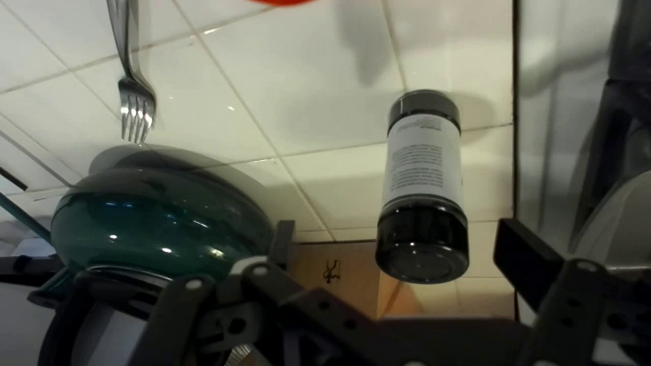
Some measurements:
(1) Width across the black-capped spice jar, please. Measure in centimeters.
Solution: 3.9
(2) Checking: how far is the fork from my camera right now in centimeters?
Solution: 26.6
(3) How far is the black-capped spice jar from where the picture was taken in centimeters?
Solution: 17.1
